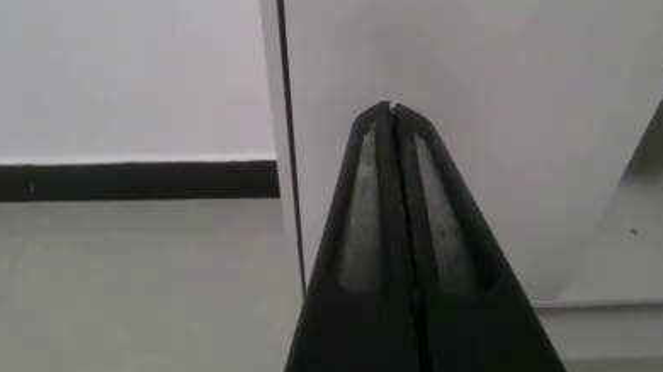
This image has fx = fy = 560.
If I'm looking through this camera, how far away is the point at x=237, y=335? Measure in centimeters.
76.1
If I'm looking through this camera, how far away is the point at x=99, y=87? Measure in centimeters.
75.4
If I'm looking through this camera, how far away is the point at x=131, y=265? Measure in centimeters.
82.8
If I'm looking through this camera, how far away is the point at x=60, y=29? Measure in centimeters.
68.7
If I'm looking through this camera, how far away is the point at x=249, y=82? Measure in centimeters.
74.7
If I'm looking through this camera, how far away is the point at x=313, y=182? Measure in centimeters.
43.9
